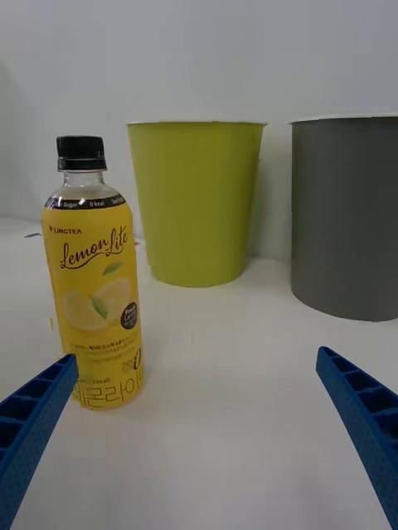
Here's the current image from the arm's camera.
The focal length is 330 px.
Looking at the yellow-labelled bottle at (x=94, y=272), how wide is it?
~6.1 cm
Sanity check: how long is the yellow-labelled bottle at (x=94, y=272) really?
~20.3 cm
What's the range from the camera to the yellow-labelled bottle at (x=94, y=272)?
~21.8 cm
